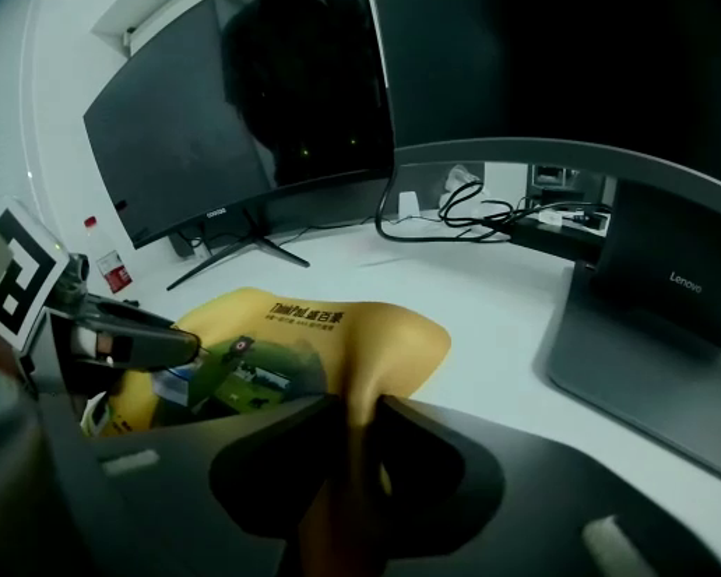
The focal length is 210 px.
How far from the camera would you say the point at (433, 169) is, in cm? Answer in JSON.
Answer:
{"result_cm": 35.0}
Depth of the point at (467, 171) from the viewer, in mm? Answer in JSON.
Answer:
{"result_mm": 337}
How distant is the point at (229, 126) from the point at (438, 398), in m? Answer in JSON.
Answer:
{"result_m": 0.405}
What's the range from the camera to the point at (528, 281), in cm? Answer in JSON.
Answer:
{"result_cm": 18.2}
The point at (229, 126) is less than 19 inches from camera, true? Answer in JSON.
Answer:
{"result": true}
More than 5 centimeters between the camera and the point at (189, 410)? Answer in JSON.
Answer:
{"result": true}
